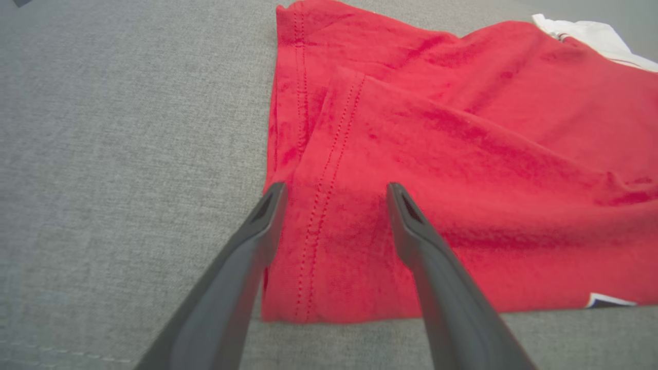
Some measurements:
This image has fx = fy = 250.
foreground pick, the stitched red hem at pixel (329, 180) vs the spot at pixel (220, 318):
spot at pixel (220, 318)
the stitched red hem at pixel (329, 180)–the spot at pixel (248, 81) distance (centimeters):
8.7
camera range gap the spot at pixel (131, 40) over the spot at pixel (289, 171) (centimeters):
4.2
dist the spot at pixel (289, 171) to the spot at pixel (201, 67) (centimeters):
9.6
